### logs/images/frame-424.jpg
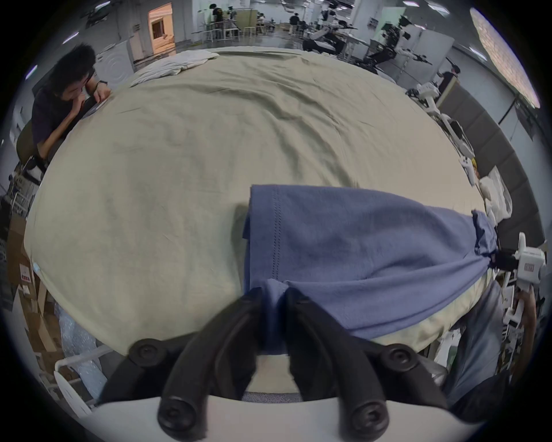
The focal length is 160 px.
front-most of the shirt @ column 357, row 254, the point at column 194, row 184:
shirt @ column 357, row 254
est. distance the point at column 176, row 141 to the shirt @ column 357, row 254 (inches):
9.5
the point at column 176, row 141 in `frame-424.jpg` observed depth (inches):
6.6
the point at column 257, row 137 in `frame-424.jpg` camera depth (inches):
7.0
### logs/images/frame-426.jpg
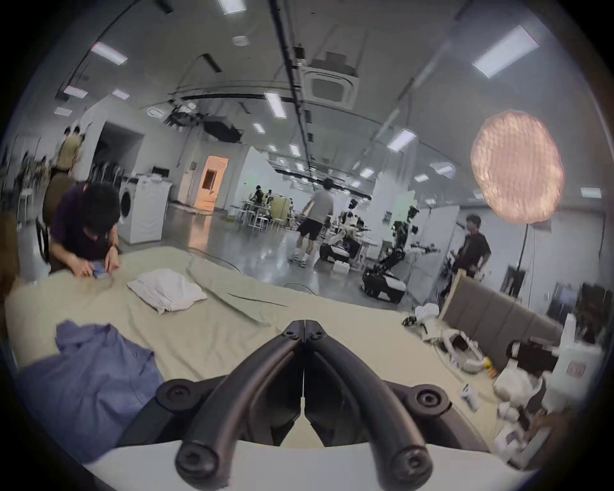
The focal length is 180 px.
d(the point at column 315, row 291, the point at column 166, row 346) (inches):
78.8
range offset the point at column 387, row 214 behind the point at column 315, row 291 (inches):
132.4
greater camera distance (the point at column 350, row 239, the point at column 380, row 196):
point at column 380, row 196
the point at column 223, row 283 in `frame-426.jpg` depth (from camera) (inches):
31.0
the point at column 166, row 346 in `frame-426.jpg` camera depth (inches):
12.9
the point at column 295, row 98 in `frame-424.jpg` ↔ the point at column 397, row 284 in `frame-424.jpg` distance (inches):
12.1
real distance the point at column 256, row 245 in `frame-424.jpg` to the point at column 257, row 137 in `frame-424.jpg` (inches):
5.2
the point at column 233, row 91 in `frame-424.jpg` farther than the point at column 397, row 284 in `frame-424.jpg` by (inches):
4.3
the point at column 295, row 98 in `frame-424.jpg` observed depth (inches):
9.1
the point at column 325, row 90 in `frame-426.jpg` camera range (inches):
97.8
